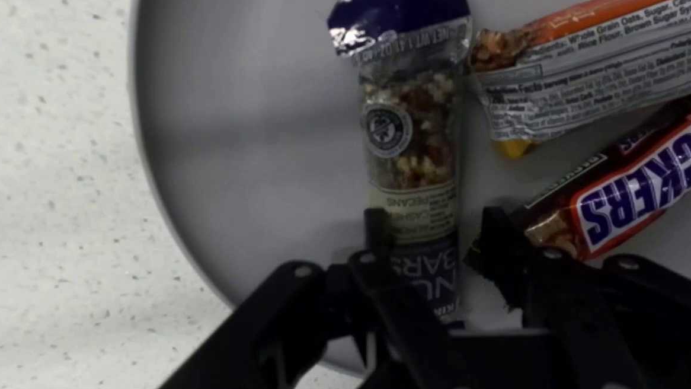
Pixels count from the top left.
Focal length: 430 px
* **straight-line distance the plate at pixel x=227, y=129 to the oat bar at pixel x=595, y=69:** 5.0 inches
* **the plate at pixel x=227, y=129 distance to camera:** 6.3 inches
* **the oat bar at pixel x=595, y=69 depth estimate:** 5.3 inches
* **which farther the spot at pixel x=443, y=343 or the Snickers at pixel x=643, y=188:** The Snickers at pixel x=643, y=188
